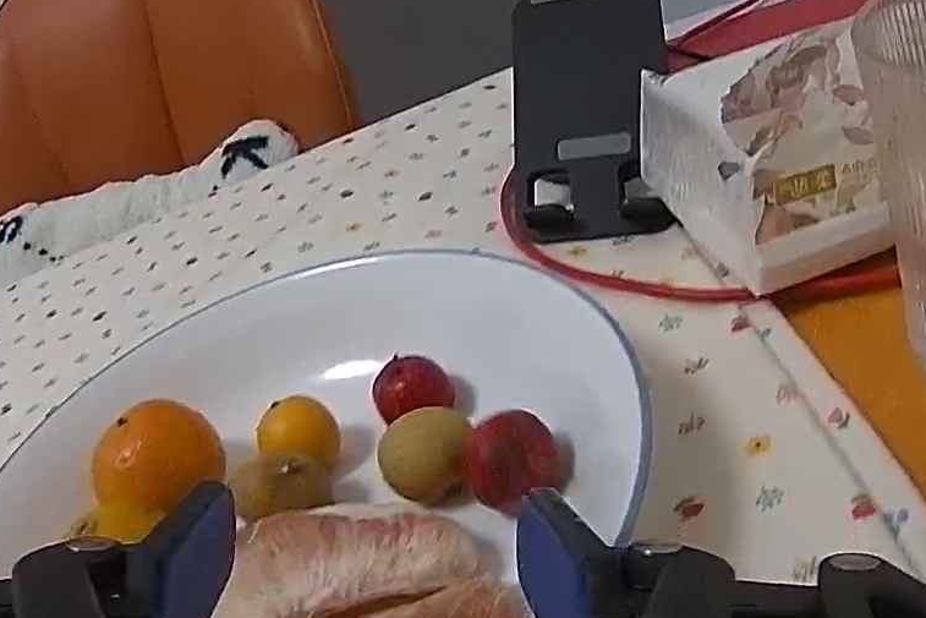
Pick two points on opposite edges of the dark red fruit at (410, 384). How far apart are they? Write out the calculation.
True size ≈ 2.3 cm
Edges: (372, 395), (448, 374)
Apparent size = √((448 − 372)² + (395 − 374)²) = 79 px
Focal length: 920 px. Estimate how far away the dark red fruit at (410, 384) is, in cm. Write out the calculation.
Distance = focal length × true size / apparent size = 920 × 2.3 / 79 = 26.8 cm
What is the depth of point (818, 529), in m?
0.190
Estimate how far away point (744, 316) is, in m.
0.266
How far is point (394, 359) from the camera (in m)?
0.273
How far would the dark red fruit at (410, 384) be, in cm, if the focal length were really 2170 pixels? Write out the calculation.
Distance = focal length × true size / apparent size = 2170 × 2.3 / 79 = 63.2 cm
